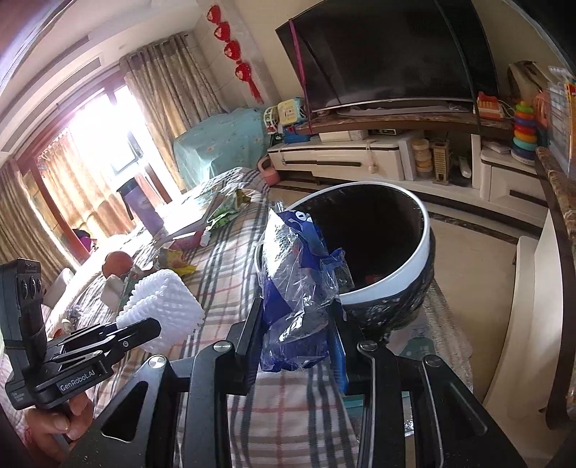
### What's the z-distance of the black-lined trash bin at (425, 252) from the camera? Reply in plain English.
About 176 mm.

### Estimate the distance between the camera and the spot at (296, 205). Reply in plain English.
Somewhere near 320 mm.

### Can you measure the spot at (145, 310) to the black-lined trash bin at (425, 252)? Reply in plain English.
approx 247 mm

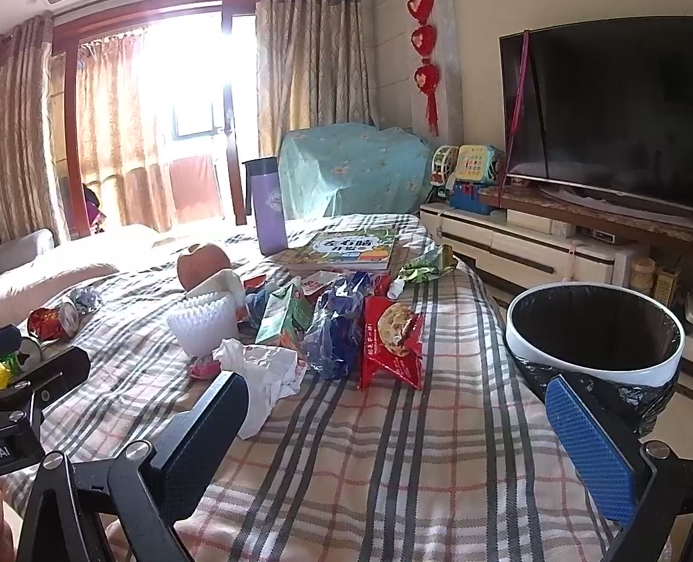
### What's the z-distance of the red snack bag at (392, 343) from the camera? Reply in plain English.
About 300 mm.

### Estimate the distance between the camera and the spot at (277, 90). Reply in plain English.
Somewhere near 2344 mm.

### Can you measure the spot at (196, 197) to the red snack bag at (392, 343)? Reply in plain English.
approx 3939 mm

